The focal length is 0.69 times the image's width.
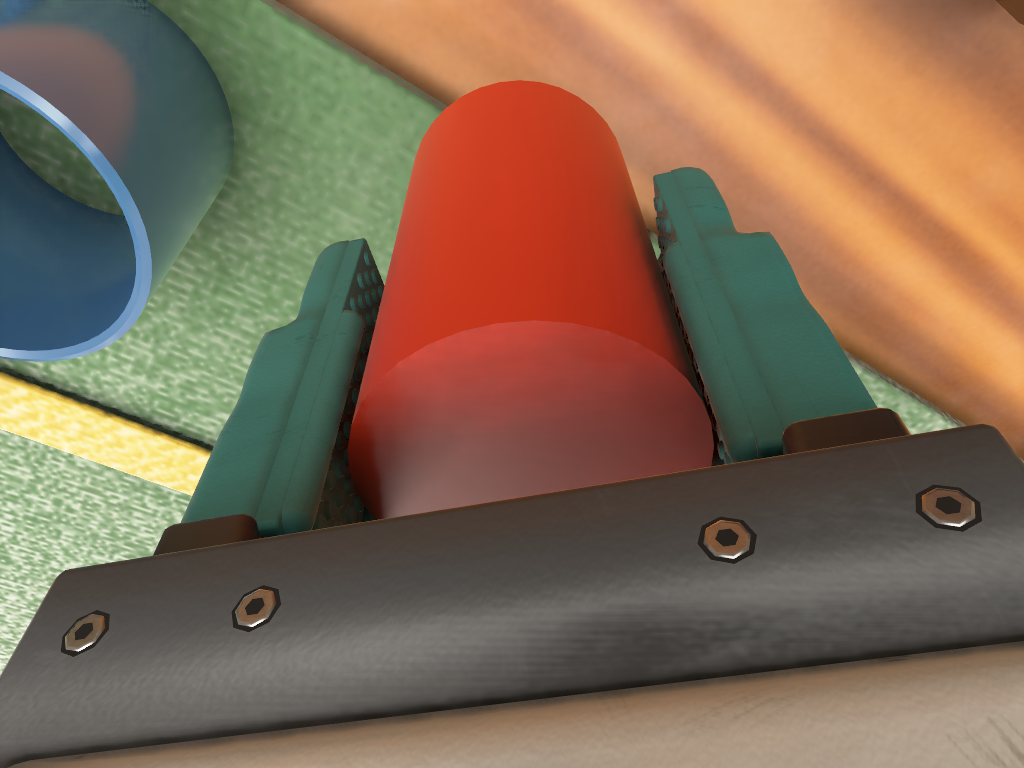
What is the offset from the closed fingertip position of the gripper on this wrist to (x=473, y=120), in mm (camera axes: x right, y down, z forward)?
(-10, -32, 3)

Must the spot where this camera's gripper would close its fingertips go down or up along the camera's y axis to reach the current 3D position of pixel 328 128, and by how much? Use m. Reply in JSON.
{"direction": "up", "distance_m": 0.064}

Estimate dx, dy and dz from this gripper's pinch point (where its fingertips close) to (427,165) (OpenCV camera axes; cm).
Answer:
(-2.0, -2.2, 0.1)

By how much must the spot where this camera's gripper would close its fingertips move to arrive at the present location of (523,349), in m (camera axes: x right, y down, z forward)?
(0.000, 0.021, -0.056)

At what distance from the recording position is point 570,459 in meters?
0.109

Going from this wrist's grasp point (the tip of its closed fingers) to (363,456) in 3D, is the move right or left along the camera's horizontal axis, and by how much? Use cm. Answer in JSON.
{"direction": "left", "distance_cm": 2.4}

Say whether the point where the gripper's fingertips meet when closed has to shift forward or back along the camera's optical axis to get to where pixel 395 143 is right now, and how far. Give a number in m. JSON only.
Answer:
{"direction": "forward", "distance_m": 0.103}

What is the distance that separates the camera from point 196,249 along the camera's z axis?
0.920 ft

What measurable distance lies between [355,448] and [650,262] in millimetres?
59

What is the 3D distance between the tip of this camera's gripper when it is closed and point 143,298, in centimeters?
11.4

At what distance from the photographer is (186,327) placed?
0.304m

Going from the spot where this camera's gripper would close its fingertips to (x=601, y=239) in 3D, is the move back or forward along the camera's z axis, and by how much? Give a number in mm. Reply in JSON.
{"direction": "back", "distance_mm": 36}

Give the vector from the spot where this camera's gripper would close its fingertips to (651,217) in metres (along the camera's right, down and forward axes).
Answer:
(0.056, -0.043, 0.142)

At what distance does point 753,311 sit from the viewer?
0.322 ft

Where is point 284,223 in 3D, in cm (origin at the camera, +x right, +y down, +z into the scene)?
(-8.7, -6.2, 27.4)

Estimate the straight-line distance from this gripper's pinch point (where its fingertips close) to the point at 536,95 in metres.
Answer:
0.042

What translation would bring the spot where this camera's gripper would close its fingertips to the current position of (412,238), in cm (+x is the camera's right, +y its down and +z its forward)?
(-2.0, -0.1, -2.3)

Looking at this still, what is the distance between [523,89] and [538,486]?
99 millimetres

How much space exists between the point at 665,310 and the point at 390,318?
0.043 meters

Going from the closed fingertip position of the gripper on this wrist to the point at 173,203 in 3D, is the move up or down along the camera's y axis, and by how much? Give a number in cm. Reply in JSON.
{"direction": "up", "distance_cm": 2.6}
